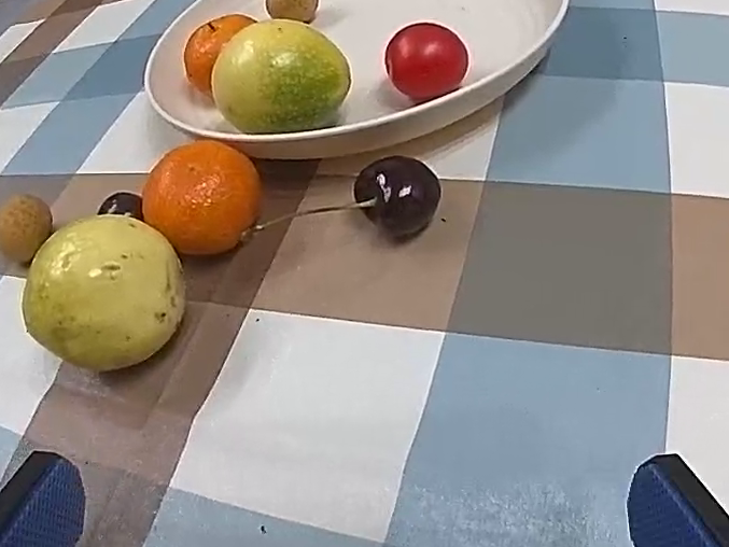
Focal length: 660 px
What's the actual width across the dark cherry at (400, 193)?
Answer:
The dark cherry at (400, 193): about 3.0 centimetres.
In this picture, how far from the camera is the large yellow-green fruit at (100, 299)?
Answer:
Around 20.0 centimetres.
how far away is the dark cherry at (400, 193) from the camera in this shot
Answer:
Somewhere near 22.9 centimetres.
